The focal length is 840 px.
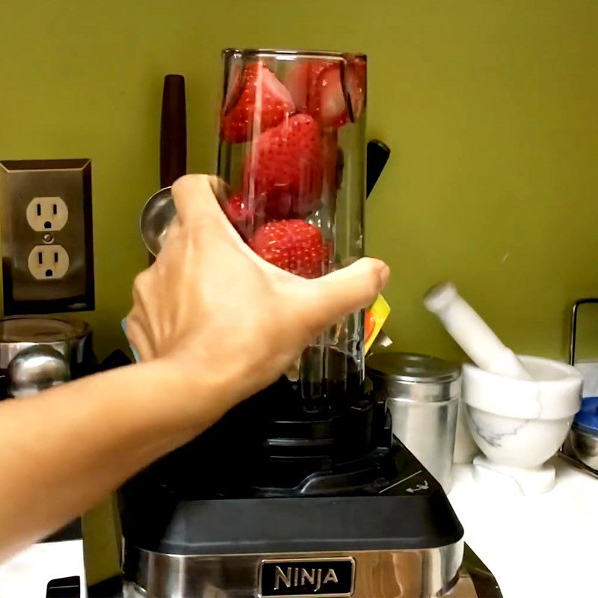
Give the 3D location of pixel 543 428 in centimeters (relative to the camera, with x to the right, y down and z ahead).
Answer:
(25, 13, 86)

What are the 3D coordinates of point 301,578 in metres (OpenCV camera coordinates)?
(0.00, 0.18, 0.54)

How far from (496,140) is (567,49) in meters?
0.13

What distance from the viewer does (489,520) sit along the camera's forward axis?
83cm

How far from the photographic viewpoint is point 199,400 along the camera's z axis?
47 centimetres

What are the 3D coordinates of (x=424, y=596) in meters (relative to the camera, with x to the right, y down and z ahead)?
(0.08, 0.20, 0.56)

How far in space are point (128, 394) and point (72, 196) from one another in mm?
436

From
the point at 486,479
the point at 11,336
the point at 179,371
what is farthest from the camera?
the point at 486,479

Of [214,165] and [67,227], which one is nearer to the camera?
[214,165]

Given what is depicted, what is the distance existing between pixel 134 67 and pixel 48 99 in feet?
0.29

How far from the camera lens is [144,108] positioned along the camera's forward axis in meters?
0.84

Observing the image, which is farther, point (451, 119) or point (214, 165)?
point (451, 119)

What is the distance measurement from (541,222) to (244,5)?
43 cm

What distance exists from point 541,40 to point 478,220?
0.21 metres

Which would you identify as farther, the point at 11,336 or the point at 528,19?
the point at 528,19

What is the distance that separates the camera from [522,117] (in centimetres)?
96

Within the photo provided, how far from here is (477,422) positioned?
90 centimetres

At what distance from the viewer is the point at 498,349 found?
0.89 meters

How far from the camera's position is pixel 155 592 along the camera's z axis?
0.54 metres

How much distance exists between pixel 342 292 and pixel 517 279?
21.2 inches

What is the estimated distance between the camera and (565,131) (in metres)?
0.98

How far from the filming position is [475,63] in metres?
0.93

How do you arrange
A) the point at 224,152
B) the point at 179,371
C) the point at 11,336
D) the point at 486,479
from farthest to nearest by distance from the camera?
the point at 486,479 → the point at 11,336 → the point at 224,152 → the point at 179,371
